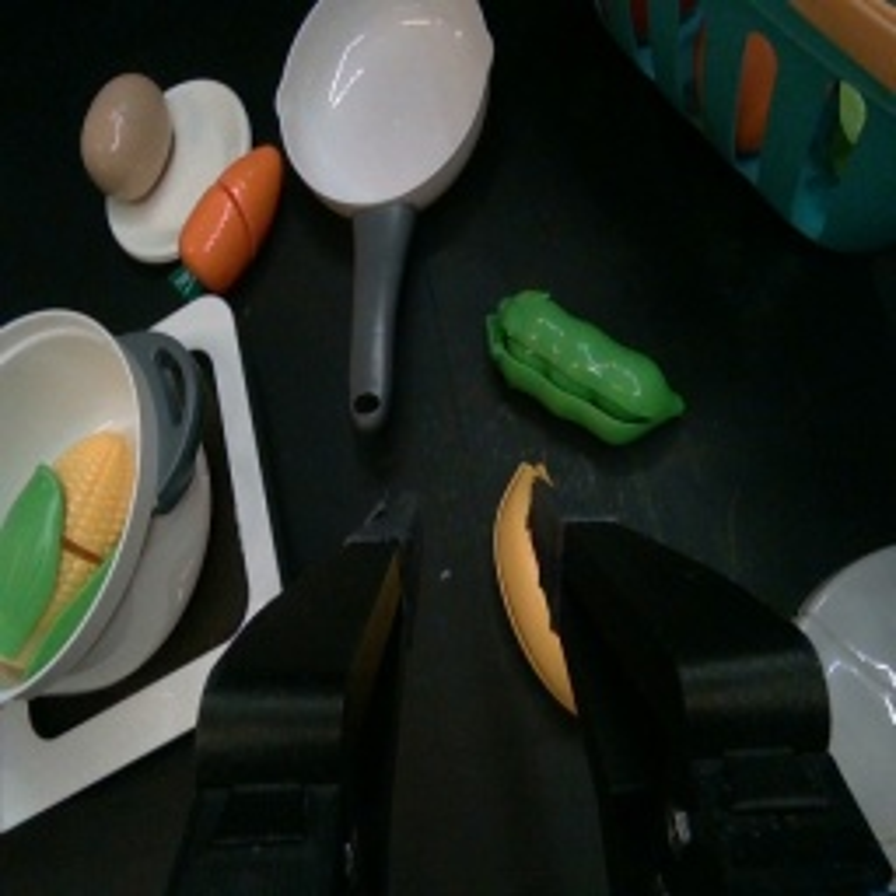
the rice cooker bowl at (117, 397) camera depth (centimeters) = 24.5
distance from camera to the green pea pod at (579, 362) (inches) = 9.4
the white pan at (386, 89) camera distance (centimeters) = 31.8
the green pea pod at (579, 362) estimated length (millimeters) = 88
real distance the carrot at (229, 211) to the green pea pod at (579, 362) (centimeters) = 19.9
